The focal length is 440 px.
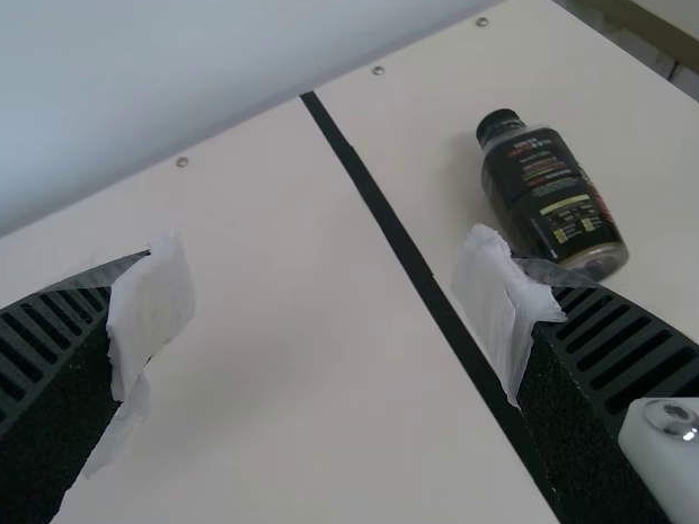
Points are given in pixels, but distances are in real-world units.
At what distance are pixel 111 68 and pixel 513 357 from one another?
1.762 ft

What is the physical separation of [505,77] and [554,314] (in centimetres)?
47.3

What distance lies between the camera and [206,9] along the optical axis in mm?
471

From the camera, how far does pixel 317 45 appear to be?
55.0 centimetres

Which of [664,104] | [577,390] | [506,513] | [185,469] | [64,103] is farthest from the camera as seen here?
[64,103]

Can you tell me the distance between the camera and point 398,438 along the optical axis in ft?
1.068

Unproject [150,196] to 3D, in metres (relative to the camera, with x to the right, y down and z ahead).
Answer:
(-0.224, -0.074, 0.498)

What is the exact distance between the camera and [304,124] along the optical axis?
0.505 meters

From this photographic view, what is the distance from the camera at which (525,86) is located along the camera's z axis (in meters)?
0.472

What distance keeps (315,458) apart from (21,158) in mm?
482

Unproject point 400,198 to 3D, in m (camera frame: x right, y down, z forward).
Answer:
(0.050, -0.061, 0.430)

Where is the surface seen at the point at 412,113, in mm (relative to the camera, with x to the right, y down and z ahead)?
(68, -162, 483)

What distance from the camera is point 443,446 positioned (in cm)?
31.7

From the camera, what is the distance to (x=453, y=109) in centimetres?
47.4

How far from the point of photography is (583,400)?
0.225 feet

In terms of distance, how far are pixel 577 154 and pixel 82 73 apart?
0.516 meters

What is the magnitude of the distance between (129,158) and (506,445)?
1.754 feet

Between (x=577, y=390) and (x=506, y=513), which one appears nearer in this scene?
(x=577, y=390)

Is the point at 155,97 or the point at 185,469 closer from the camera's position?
the point at 185,469

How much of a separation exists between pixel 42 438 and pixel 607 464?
0.086 meters

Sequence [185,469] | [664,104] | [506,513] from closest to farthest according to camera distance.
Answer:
1. [506,513]
2. [185,469]
3. [664,104]

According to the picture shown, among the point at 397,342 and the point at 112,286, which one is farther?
the point at 397,342

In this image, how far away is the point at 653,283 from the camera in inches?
13.64
